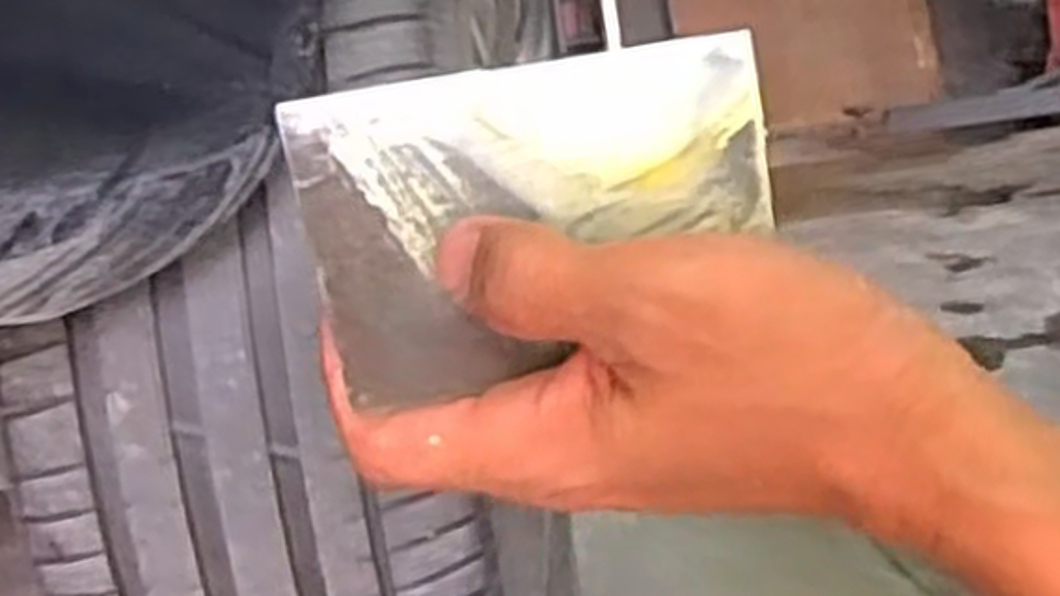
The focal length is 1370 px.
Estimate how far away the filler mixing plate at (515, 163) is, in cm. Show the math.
Edge pixels: (313, 269), (771, 177)
True size: about 11.5 cm
Size in the image = sqrt((771 - 313)^2 + (269 - 177)^2) = 467 px
Depth = focal length * true size / size in the image = 1370 * 11.5 / 467 = 33.7 cm
